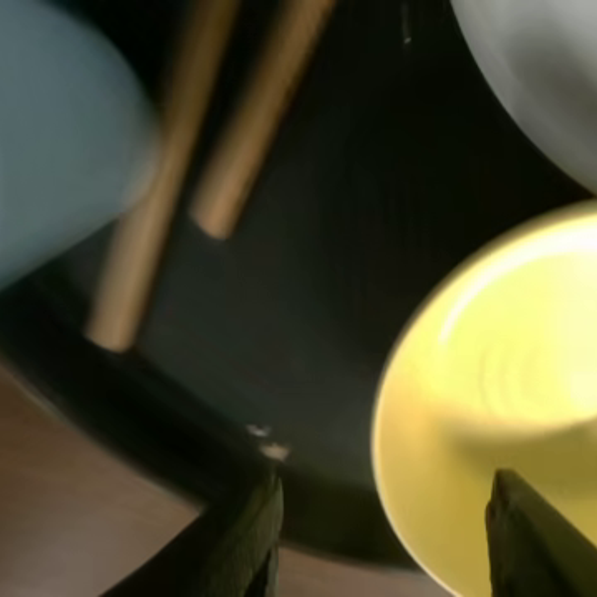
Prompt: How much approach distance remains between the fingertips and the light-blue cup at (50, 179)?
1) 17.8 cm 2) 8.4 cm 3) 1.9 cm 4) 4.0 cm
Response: 4) 4.0 cm

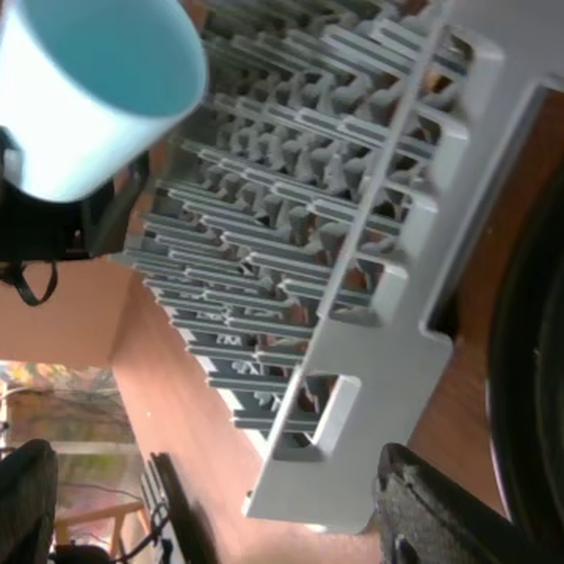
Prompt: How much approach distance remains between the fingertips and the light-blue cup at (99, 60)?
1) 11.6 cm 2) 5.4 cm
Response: 1) 11.6 cm

